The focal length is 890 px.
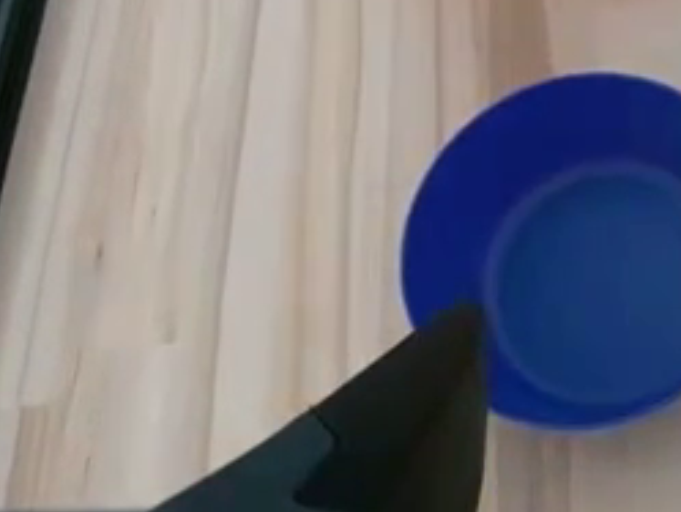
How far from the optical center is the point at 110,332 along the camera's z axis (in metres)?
0.402

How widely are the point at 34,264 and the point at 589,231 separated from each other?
25.4 cm

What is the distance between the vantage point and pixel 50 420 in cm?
40.0

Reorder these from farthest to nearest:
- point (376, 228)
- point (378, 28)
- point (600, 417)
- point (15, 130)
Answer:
point (15, 130)
point (378, 28)
point (376, 228)
point (600, 417)

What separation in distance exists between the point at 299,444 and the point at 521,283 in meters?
0.258

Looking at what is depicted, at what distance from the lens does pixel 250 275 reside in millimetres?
380

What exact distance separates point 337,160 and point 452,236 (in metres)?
0.087

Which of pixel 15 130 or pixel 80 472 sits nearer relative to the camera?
pixel 80 472

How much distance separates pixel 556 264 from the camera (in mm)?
317

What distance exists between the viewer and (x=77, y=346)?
0.408 m

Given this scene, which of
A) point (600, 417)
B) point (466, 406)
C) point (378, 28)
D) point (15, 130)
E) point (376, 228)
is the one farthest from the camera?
point (15, 130)

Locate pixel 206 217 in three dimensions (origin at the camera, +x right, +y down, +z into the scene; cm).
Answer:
(-5.4, -1.7, 40.2)

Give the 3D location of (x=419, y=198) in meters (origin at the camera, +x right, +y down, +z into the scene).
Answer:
(0.027, -0.019, 0.301)

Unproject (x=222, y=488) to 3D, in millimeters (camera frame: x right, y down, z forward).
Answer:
(-8, 16, 67)

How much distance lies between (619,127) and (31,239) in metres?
0.277

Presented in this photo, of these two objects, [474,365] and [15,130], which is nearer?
[474,365]

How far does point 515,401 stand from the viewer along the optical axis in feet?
0.952

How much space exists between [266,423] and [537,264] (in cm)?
11.8

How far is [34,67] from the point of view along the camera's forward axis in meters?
0.489

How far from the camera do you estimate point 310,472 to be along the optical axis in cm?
6.8

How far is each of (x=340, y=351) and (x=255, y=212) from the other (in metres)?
0.078

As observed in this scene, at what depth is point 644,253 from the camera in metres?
0.303

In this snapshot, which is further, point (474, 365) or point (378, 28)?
point (378, 28)
